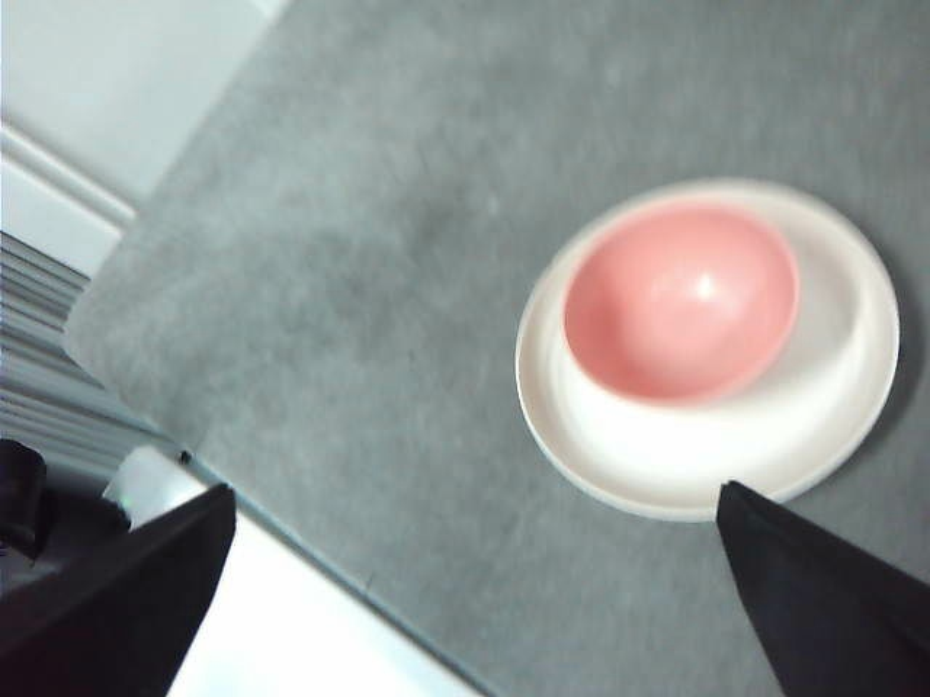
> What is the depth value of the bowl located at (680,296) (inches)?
Roughly 15.8 in.
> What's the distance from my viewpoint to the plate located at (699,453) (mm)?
Roughly 353 mm.
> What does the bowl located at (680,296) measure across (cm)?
Roughly 11.9 cm.
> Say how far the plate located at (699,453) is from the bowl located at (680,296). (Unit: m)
Roughly 0.100 m.
